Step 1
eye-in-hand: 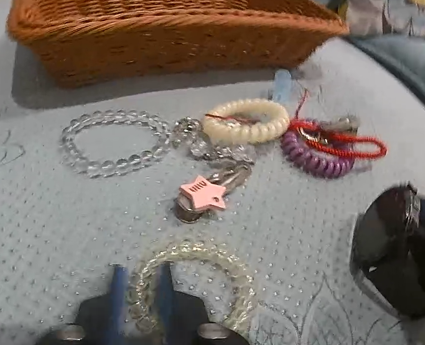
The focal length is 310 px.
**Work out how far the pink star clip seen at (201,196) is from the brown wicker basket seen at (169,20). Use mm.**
111

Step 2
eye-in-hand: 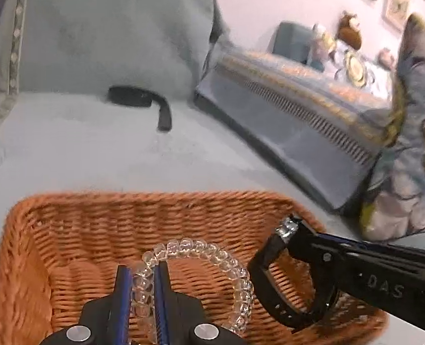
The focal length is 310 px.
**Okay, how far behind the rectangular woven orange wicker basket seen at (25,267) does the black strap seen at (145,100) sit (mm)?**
727

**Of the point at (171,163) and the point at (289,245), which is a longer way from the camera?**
point at (171,163)

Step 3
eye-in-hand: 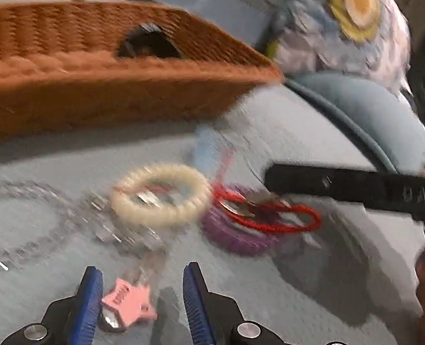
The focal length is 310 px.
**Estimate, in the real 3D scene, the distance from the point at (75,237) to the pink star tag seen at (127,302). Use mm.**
47

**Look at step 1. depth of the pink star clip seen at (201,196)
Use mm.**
143

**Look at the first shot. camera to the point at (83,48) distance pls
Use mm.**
171

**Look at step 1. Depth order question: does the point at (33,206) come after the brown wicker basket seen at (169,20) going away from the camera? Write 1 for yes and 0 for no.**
0

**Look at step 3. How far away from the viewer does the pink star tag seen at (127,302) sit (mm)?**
112

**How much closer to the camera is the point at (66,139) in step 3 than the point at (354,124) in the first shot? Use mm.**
30

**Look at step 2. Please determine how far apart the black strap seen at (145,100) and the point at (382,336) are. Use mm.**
848

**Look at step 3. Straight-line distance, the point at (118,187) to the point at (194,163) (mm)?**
65

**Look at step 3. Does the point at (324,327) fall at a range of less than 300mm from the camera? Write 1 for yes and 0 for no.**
1

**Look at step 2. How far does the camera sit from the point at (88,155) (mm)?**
470

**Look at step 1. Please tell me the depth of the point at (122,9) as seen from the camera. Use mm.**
301

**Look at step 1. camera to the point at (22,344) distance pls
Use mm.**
89

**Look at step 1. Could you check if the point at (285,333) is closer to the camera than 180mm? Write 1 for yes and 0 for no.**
1

